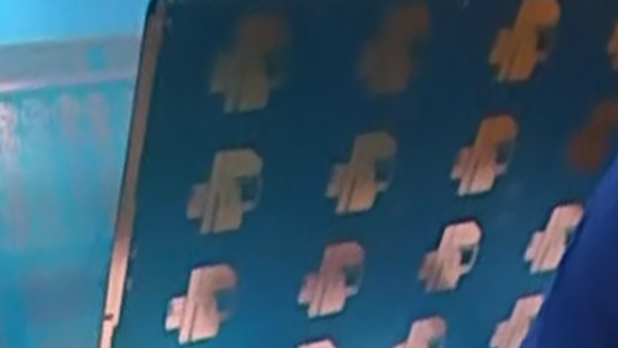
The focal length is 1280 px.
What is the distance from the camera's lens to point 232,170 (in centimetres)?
67.6

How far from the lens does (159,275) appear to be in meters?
0.69

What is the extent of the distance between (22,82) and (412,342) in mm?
308

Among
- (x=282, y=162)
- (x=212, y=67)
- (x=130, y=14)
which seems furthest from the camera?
(x=130, y=14)

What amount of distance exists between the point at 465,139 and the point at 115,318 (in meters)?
0.23

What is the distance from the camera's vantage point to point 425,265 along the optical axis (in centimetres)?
80.4

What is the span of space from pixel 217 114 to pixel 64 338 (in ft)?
0.80

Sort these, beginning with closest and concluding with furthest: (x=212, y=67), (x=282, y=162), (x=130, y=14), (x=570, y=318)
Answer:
1. (x=570, y=318)
2. (x=212, y=67)
3. (x=282, y=162)
4. (x=130, y=14)

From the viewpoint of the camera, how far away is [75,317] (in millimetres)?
823

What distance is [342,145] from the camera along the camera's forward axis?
705 millimetres

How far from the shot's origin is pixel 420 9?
0.67m

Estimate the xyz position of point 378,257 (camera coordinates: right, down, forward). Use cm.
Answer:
(4.2, 5.0, 77.5)

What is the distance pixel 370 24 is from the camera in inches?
25.86

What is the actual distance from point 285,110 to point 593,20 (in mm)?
199

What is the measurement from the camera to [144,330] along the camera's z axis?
716 mm

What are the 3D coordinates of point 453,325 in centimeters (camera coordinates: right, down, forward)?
(9.6, 10.1, 85.4)

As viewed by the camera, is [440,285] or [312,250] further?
[440,285]

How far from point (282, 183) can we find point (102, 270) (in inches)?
7.54

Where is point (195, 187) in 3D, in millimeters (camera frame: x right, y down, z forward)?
(-59, 7, 672)

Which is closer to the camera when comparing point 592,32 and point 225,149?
point 225,149

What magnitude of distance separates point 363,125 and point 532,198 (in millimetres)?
156

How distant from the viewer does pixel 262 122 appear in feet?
2.19
